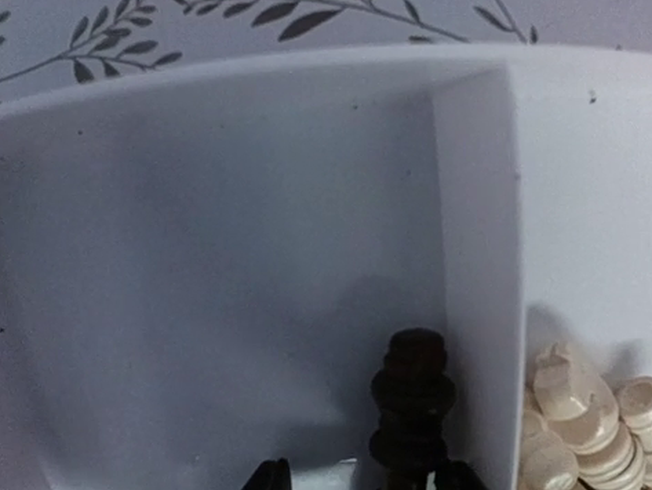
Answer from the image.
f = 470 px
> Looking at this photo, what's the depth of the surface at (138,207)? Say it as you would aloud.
eighty-three millimetres
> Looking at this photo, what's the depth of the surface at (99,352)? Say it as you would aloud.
eighty-eight millimetres
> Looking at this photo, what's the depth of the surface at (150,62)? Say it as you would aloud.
eighty millimetres
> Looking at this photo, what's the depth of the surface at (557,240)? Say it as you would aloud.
ninety-one millimetres
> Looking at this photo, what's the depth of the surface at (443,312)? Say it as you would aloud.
ninety-one millimetres
